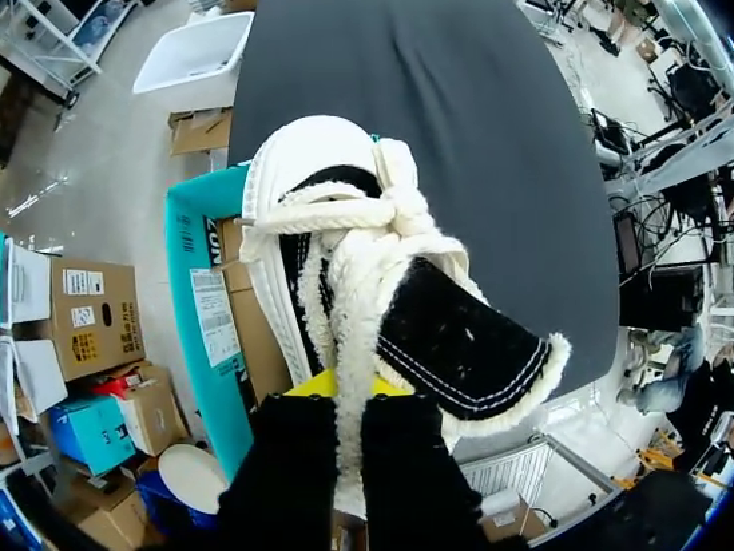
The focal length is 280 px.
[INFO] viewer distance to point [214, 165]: 1000 mm
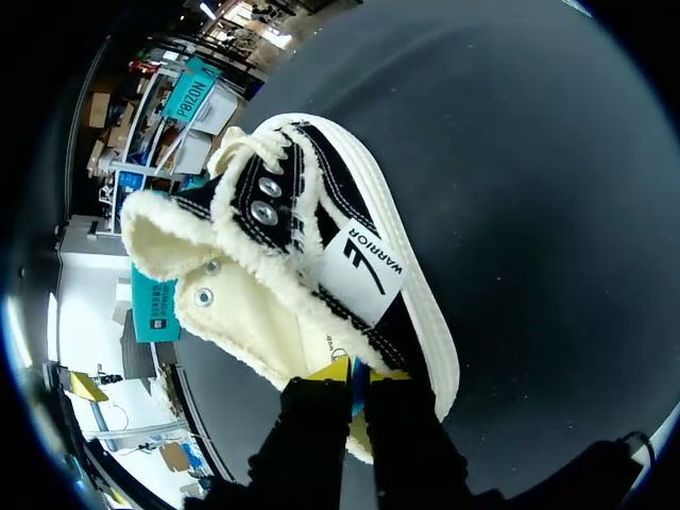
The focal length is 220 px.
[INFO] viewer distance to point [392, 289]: 101 mm
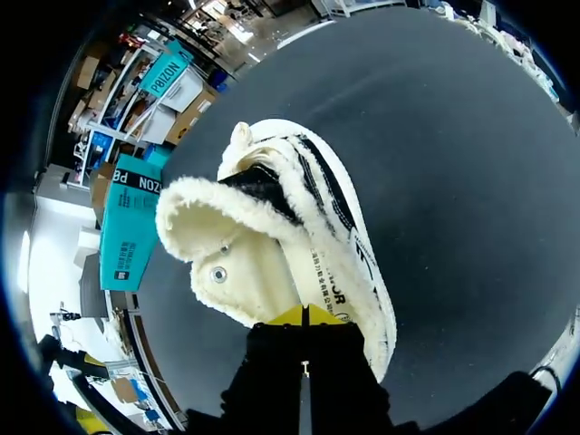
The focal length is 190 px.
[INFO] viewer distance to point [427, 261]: 133 mm
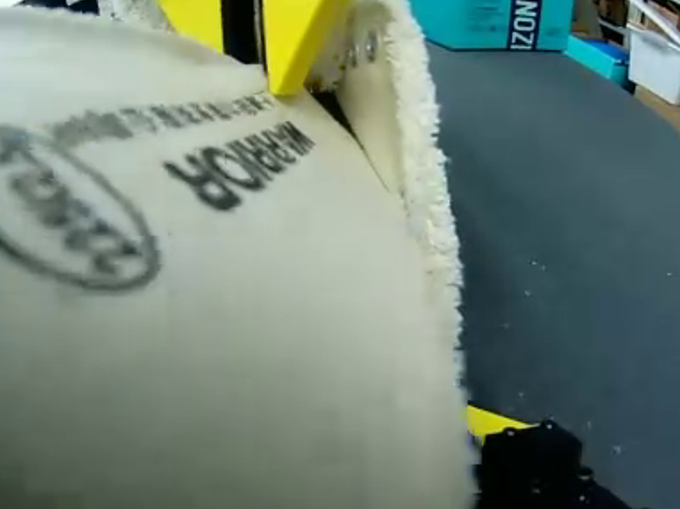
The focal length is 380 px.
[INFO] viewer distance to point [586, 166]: 214 mm
